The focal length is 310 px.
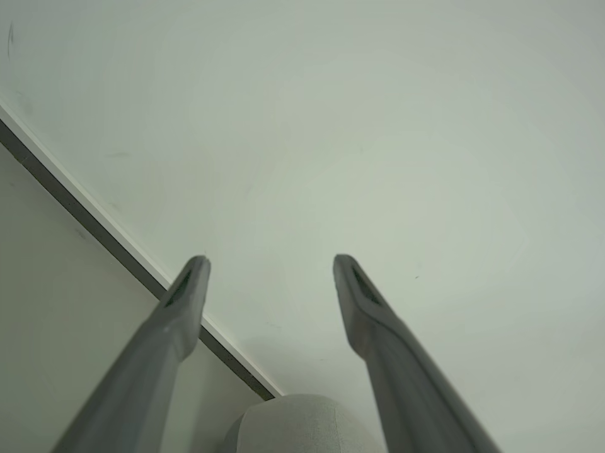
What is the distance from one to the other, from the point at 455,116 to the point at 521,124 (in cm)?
13.1

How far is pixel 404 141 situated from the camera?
24.64 inches

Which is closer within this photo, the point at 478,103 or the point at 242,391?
the point at 478,103

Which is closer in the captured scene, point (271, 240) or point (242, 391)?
point (271, 240)

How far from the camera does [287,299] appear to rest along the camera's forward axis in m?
0.789

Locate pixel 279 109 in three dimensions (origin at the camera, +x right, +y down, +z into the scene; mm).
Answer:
(-43, -217, 574)

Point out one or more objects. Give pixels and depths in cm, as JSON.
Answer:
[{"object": "seat", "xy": [301, 425], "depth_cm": 59.9}]

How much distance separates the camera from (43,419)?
0.403 metres

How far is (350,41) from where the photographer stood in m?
0.537

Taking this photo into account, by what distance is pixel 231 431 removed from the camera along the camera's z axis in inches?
25.47

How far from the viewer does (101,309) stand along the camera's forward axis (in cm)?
59.6

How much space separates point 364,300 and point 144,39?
60.9cm

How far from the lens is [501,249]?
760mm

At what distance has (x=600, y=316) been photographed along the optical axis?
0.886 meters

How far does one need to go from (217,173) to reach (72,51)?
328 mm

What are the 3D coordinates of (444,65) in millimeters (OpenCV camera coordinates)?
(245, -281, 569)

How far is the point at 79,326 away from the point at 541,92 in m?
0.974

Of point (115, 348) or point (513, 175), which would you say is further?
point (513, 175)
